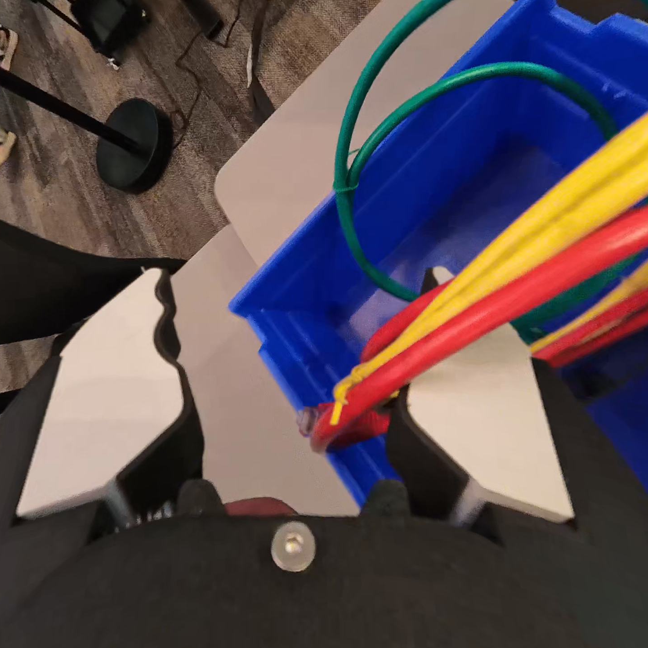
Please tell me the depth of the point at [63, 220] as seen from the camera. Tell me briefly. 1.595 metres, roughly.
Which is farther away in this picture, the point at [365, 126] or the point at [618, 246]? Tell me briefly. Probably the point at [365, 126].
I want to know how far the point at [598, 155] is from the camera. Tell me briefly. The point at [598, 155] sits about 0.067 metres away.
Which is the more faraway one, the point at [504, 259] or the point at [18, 323]? Tell me briefly. The point at [18, 323].
The point at [128, 265] is how far from the camera? Tell me briefly. Roughly 0.633 metres.
how far the point at [128, 265] from the point at [63, 220]
Tell me briefly. Around 1.366 metres, point to point.
Estimate, in the real 3D scene, the distance from the point at [618, 246] to the point at [598, 155]. Tell me briefly. Looks like 0.018 metres.
